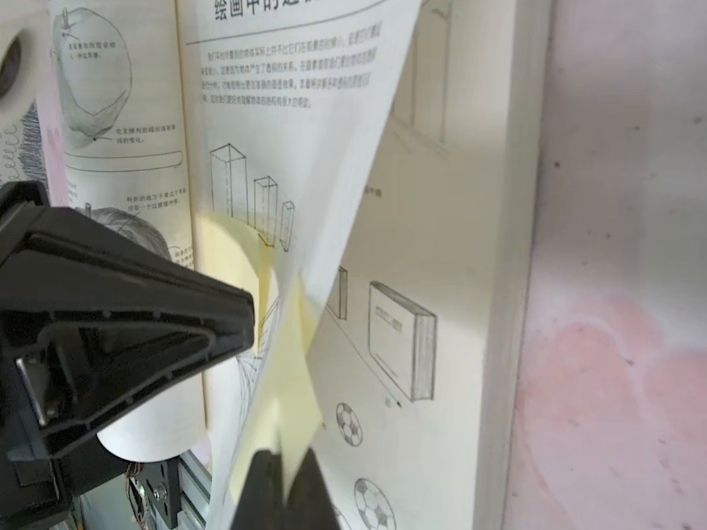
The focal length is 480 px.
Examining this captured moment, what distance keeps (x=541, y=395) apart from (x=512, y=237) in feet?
0.14

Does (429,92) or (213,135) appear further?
(213,135)

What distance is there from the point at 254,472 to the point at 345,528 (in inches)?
5.54

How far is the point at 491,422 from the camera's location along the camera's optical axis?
155 millimetres

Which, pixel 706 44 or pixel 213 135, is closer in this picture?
pixel 706 44

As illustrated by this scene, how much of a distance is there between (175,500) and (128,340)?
28.9cm

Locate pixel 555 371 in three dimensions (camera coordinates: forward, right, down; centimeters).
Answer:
(14.4, 5.3, 2.6)

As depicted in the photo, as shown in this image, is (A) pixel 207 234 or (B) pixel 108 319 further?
(A) pixel 207 234

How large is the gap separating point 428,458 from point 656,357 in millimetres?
75

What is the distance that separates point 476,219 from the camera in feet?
0.45

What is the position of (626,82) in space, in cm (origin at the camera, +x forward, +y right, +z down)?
(11.4, 6.0, -3.9)

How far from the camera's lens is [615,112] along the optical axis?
0.384ft

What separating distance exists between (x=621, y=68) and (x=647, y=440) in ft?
0.27

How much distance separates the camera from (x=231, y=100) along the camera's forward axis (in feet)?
0.66

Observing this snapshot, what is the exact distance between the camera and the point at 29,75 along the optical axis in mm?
118

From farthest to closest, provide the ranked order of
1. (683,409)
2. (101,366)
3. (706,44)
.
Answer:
1. (101,366)
2. (683,409)
3. (706,44)

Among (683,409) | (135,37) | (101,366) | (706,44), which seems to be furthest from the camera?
(135,37)

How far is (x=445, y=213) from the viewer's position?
14.3 centimetres

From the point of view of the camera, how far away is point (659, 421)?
131 millimetres

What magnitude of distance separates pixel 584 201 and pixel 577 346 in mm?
36

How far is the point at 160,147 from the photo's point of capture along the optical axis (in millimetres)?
228

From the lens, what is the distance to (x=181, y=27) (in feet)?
0.72

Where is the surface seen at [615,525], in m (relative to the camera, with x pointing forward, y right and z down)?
(0.146, 0.066, 0.062)
